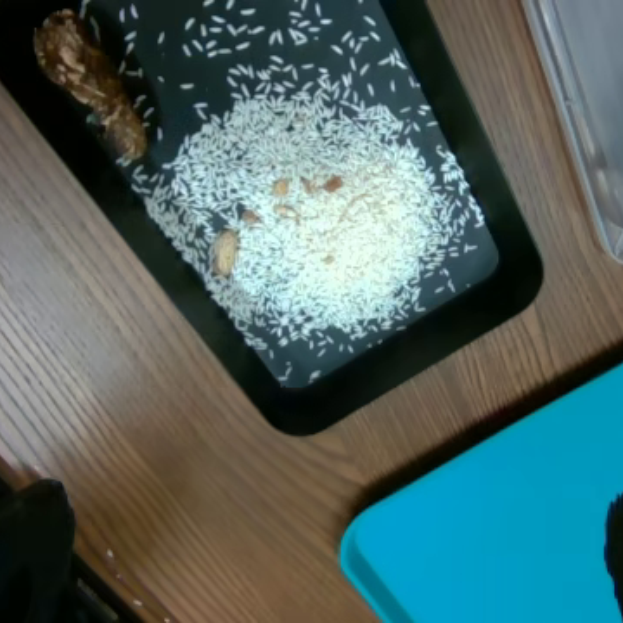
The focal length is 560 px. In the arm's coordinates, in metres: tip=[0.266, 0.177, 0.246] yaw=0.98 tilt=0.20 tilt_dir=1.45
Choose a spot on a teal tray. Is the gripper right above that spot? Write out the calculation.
Teal tray: pixel (476, 547)
Where the gripper would land: (267, 219)
Gap right in the picture ≈ 0.158 m
Gap up in the picture ≈ -0.271 m
Picture right, in the arm's axes = (cos(yaw), sin(yaw)) = (cos(0.98), sin(0.98)) = (0.557, 0.830)
Picture up, in the arm's axes = (-sin(yaw), cos(yaw)) = (-0.830, 0.557)
Move = gap right × picture right + gap up × picture up = 0.158 × (0.557, 0.830) + (-0.271) × (-0.830, 0.557) = (0.313, -0.020) m
New position = tip + move = (0.266, 0.177) + (0.313, -0.020) = (0.579, 0.157) m
Distance to move = √(0.313² + (-0.020)²) = 0.314 m
Lined up (within 0.02 m)? 0.314 ≥ 0.02, so no
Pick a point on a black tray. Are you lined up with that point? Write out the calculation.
Black tray: pixel (300, 412)
Where the gripper would land: (267, 219)
Gap right in the picture ≈ 0.017 m
Gap up in the picture ≈ -0.124 m
Picture right, in the arm's axes = (cos(yaw), sin(yaw)) = (cos(0.98), sin(0.98)) = (0.557, 0.830)
Picture up, in the arm's axes = (-sin(yaw), cos(yaw)) = (-0.830, 0.557)
Move = gap right × picture right + gap up × picture up = 0.017 × (0.557, 0.830) + (-0.124) × (-0.830, 0.557) = (0.112, -0.055) m
New position = tip + move = (0.266, 0.177) + (0.112, -0.055) = (0.378, 0.122) m
Distance to move = √(0.112² + (-0.055)²) = 0.125 m
Lined up (within 0.02 m)? 0.125 ≥ 0.02, so no
